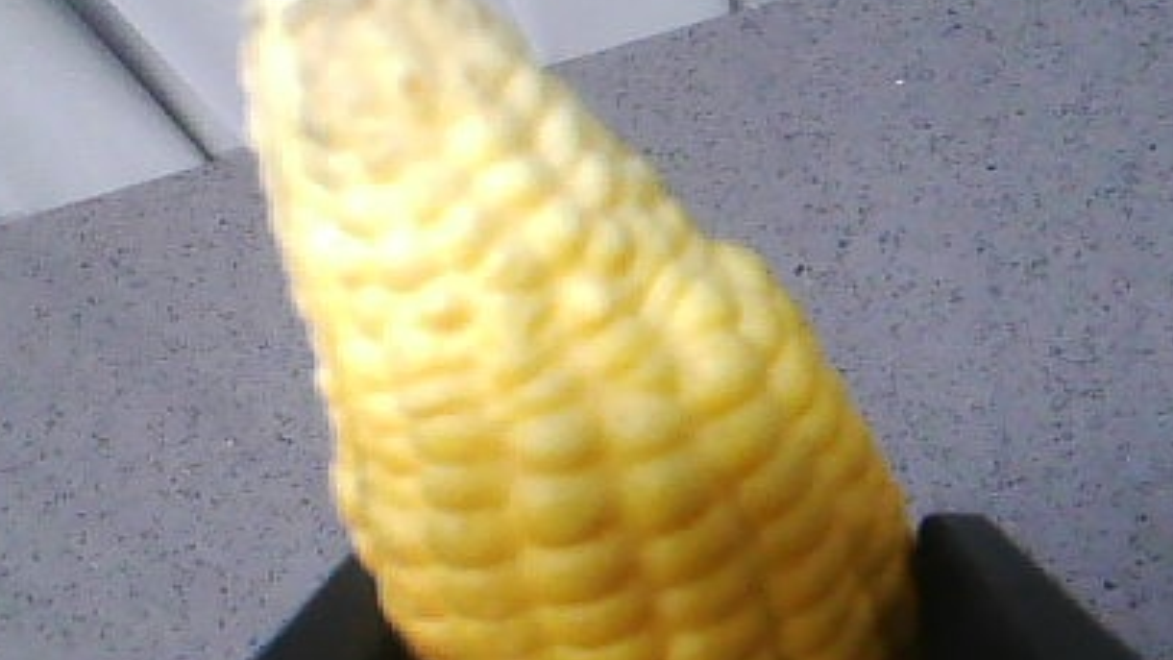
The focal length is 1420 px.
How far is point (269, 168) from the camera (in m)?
0.092
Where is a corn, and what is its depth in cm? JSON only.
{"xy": [623, 508], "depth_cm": 9.3}
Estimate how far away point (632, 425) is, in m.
0.092
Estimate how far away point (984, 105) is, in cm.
55.0
